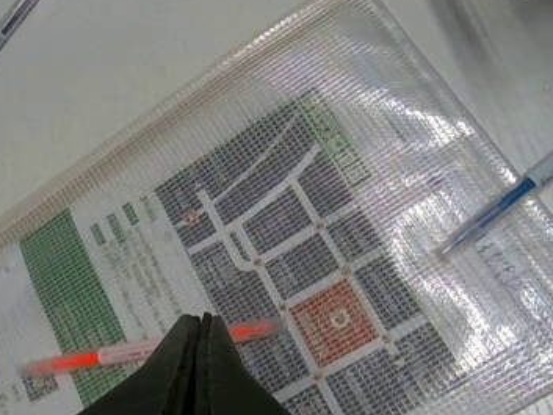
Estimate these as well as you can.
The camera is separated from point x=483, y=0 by 0.337 m.
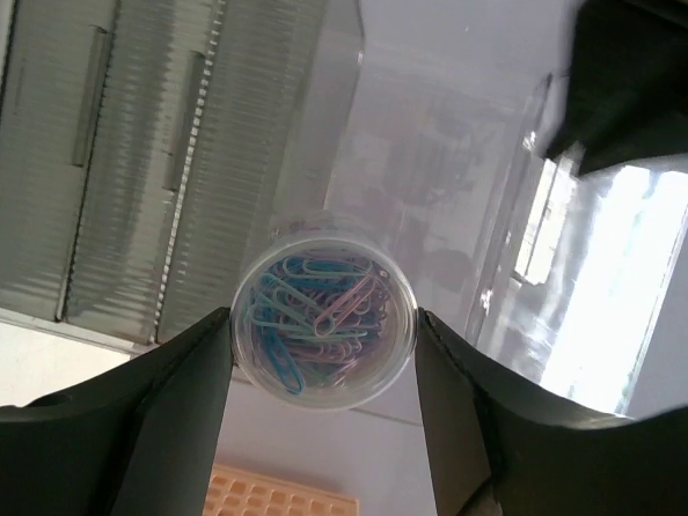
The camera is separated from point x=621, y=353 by 0.475 m.
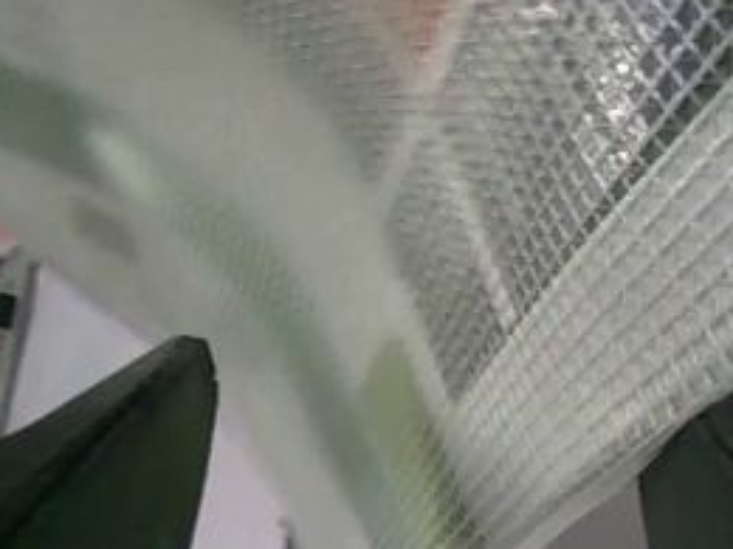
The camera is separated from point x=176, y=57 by 0.182 m.
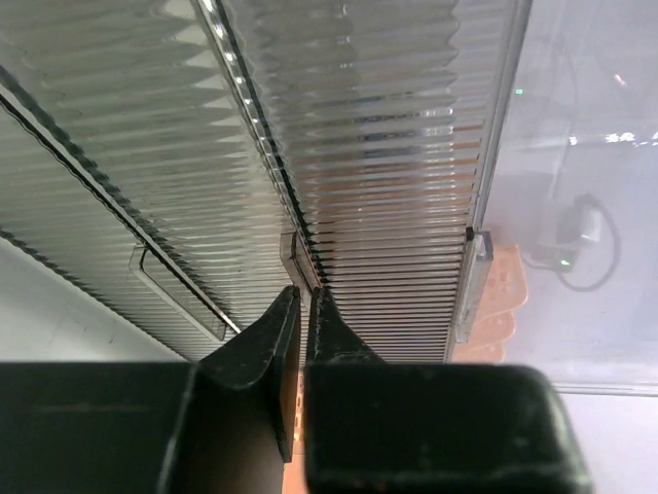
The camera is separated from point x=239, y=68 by 0.079 m.
